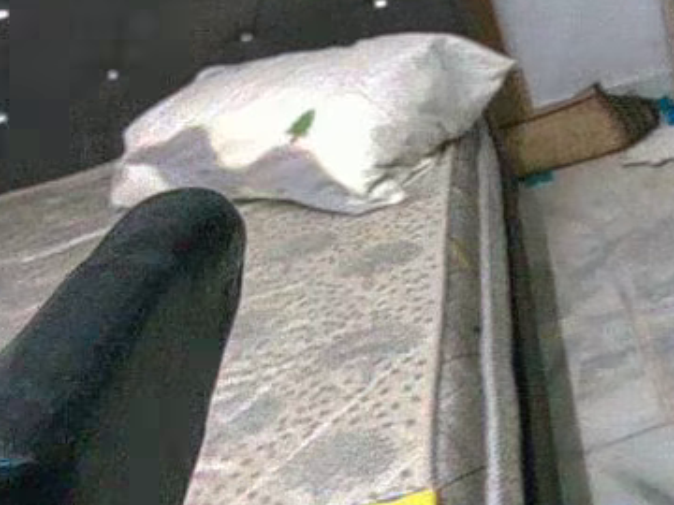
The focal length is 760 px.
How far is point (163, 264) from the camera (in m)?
0.079
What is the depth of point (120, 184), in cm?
129.8
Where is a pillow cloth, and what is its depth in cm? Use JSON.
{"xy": [330, 128], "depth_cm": 103.0}
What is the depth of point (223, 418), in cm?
74.8
